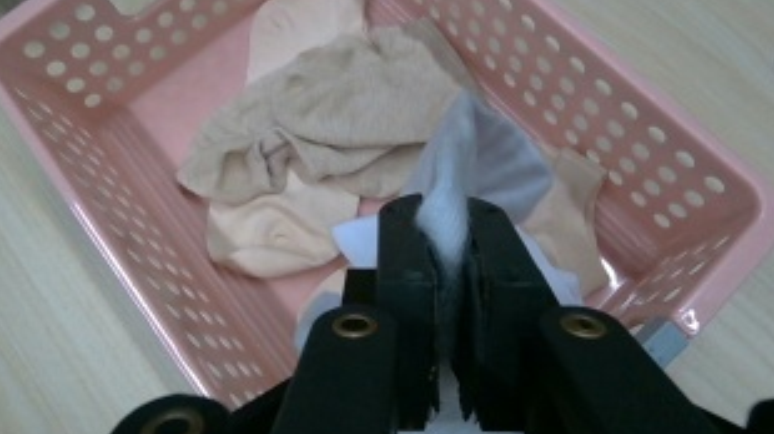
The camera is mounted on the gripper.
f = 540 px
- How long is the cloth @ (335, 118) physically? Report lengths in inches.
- 6.0 inches
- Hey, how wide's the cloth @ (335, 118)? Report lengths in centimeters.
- 8.4 centimeters
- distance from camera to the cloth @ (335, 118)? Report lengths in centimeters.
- 28.6 centimeters
